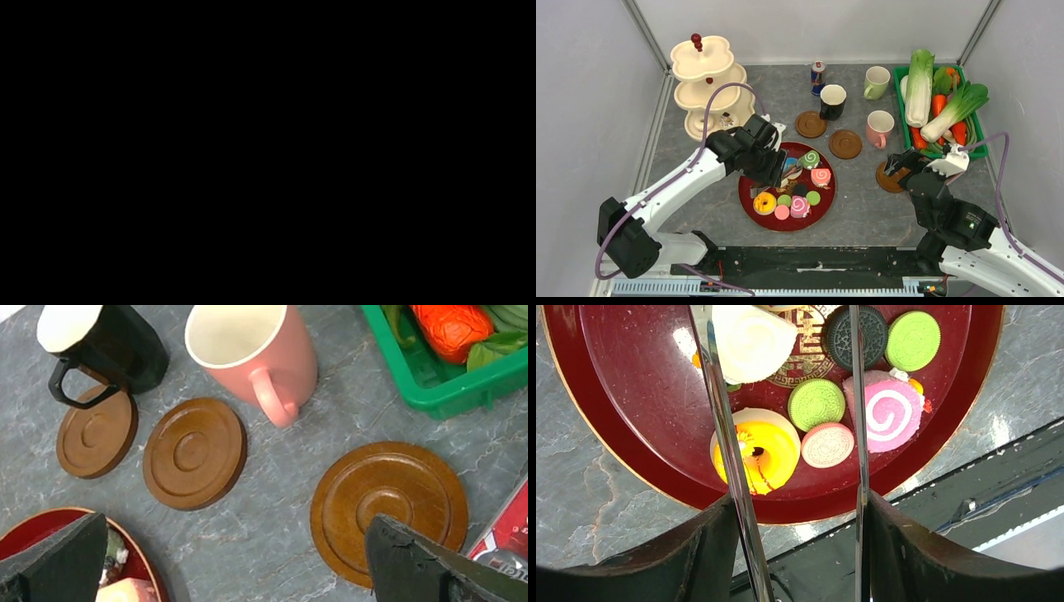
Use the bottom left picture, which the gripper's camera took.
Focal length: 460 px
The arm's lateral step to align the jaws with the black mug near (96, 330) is 11.9cm left.
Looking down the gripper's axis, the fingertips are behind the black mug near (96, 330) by 26.6cm.
